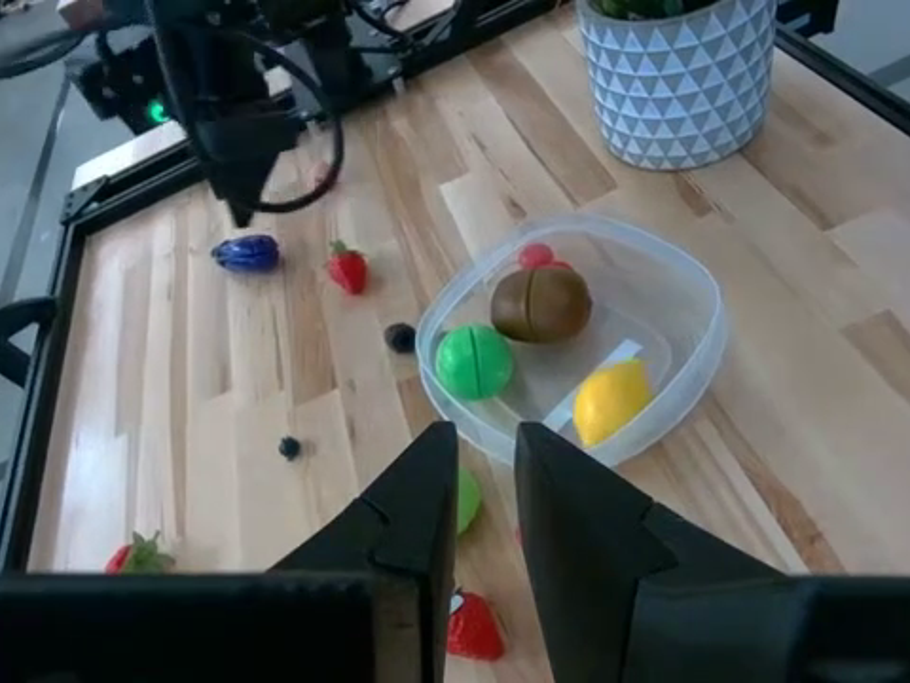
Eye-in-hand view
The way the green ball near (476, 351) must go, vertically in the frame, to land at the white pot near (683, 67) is up.
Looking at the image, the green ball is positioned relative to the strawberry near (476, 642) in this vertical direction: up.
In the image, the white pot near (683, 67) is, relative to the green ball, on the right.
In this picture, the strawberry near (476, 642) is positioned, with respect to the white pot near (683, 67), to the left.
